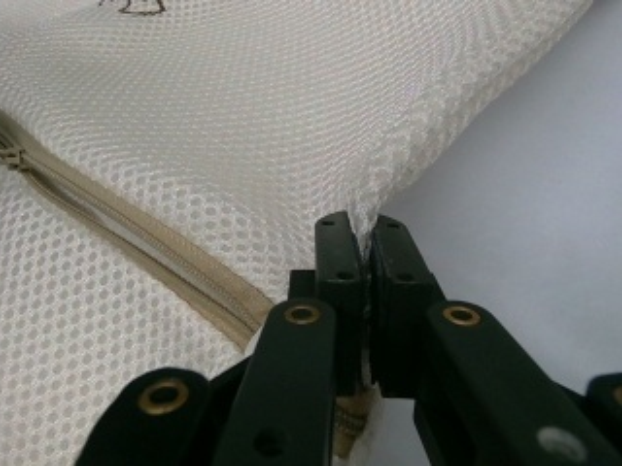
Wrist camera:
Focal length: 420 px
distance camera the spot at pixel x=551, y=247 -> About 13.4cm
distance camera the spot at pixel x=183, y=307 -> About 11.5cm
distance camera the spot at pixel x=80, y=235 -> About 13.7cm
distance camera the spot at pixel x=436, y=408 -> About 7.0cm
distance camera the spot at pixel x=409, y=263 -> About 8.1cm
distance camera the spot at pixel x=8, y=406 -> About 10.9cm
Quick one: depth of the spot at pixel x=428, y=358? -> About 7.0cm
